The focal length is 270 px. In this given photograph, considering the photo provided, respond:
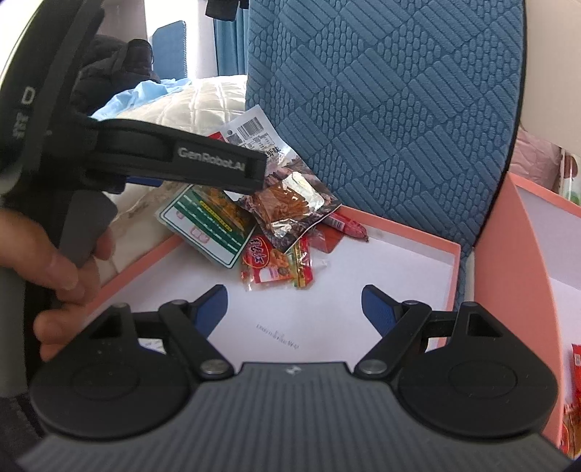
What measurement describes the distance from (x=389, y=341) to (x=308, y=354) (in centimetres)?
19.0

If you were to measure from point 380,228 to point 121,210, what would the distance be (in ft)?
1.018

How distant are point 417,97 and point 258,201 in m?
0.232

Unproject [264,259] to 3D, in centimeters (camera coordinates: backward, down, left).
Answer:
(-31.6, 3.8, 3.9)

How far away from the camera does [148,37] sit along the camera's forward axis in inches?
53.49

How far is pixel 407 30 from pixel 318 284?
0.308 meters

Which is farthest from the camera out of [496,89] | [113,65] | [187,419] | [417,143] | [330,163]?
[113,65]

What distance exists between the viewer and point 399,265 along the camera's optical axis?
1.039 ft

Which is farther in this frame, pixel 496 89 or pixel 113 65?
pixel 113 65

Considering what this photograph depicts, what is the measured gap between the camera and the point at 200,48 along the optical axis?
193.5 centimetres

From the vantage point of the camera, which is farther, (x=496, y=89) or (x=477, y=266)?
(x=477, y=266)

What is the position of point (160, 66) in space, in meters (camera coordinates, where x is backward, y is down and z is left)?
(-1.465, -1.133, 0.966)

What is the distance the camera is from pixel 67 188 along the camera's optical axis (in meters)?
0.085

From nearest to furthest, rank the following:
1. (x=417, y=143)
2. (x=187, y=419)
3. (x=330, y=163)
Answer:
1. (x=187, y=419)
2. (x=417, y=143)
3. (x=330, y=163)

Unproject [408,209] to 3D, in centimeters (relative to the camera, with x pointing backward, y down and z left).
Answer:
(-32.2, -2.3, -14.1)

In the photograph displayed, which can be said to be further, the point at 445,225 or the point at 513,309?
the point at 445,225

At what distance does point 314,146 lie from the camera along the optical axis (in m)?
0.347

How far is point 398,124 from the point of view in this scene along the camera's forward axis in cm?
27.9

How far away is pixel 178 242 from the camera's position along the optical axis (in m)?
0.316

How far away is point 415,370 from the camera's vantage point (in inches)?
2.05

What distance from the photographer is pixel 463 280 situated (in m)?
0.282

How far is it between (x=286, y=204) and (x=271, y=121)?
121 millimetres

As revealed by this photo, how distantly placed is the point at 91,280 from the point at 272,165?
0.282m
